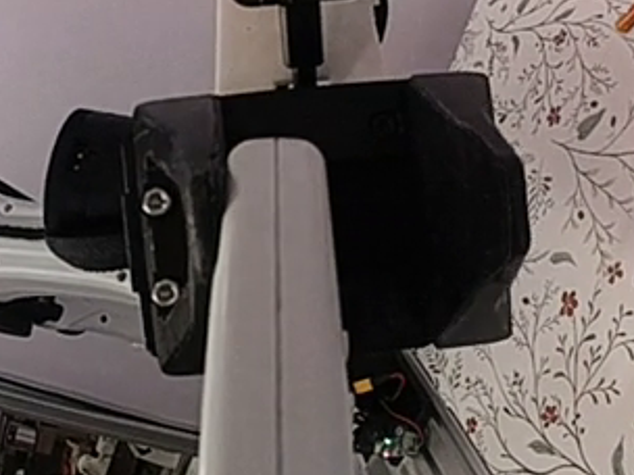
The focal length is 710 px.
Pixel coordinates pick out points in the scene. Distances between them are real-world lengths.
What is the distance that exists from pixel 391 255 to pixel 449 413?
42.1 cm

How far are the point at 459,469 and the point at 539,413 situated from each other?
9.8 cm

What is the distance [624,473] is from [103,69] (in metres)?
0.629

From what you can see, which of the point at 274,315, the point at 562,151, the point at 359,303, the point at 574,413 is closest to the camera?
the point at 274,315

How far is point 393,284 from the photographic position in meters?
0.176

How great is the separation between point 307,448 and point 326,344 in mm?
15

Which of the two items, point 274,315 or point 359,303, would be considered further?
point 359,303

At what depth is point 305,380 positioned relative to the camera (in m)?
0.075

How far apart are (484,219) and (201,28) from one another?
676 mm

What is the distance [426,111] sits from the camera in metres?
0.154

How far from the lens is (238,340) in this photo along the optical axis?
7.9 cm

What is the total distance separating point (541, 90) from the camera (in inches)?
22.60

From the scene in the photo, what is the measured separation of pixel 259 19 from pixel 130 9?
58.5 cm

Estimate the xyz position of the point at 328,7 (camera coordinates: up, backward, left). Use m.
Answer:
(0.063, -0.189, -0.004)

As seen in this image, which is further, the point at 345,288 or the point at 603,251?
the point at 603,251

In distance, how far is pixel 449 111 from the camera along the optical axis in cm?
13.8

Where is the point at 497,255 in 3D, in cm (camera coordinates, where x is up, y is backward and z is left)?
(-0.3, -11.3, -2.9)

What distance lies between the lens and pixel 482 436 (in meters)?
0.513

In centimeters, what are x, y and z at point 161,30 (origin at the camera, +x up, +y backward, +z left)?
(22.4, -73.0, 16.2)

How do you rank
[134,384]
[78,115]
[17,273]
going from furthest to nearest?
[134,384]
[17,273]
[78,115]

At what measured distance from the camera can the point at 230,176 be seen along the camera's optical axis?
10.3cm

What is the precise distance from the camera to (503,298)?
0.132 m

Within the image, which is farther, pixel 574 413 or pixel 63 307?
pixel 63 307
